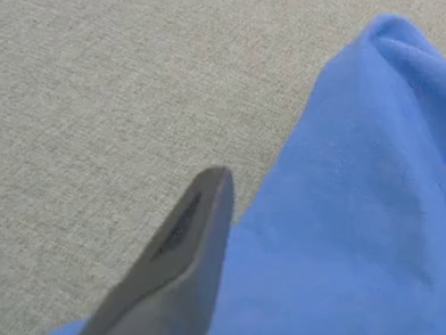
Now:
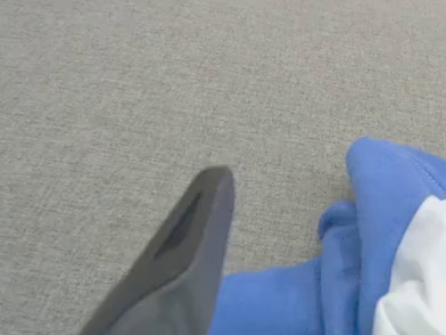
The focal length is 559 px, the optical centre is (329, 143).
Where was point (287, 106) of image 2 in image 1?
out of view
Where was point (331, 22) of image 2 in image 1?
out of view
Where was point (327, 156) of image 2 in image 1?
out of view
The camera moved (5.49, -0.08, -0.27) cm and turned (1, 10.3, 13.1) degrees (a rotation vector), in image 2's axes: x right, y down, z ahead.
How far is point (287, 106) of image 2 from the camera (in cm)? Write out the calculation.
Same point in image 1: out of view, so can't triangulate
Depth by eye ≈ 26.8 cm
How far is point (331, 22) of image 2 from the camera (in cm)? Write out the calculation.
Same point in image 1: out of view, so can't triangulate
Depth by eye ≈ 35.5 cm
